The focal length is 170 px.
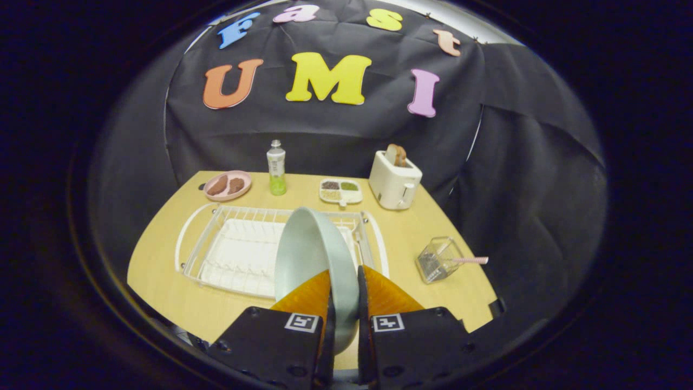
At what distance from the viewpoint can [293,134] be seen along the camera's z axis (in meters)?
0.705

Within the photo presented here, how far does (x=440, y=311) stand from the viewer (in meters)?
0.060

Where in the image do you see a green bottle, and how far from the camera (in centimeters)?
(276, 169), 55.9 centimeters

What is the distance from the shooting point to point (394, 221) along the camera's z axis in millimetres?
582

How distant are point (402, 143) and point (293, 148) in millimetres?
535

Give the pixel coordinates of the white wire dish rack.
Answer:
(227, 254)

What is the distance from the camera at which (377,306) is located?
8.1 cm

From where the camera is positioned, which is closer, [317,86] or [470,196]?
[317,86]

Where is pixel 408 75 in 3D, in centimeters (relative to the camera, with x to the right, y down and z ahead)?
(27.4, -68.5, 59.2)

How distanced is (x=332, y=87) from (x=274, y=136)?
366mm

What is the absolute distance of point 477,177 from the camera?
31.71 inches

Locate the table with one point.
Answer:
(168, 281)

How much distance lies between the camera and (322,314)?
7.4 centimetres

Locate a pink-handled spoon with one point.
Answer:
(470,260)

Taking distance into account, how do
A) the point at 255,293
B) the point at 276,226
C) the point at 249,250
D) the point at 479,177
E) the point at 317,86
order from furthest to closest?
the point at 479,177
the point at 317,86
the point at 276,226
the point at 249,250
the point at 255,293

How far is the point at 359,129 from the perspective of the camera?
2.447ft

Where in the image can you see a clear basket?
(437,261)

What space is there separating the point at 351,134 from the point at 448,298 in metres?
0.805

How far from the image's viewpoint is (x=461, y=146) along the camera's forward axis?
0.864 meters

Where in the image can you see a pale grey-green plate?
[308,254]

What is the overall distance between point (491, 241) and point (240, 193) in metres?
1.199

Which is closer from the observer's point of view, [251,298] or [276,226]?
[251,298]

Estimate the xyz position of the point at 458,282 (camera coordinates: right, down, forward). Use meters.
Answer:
(0.295, 0.264, 0.360)
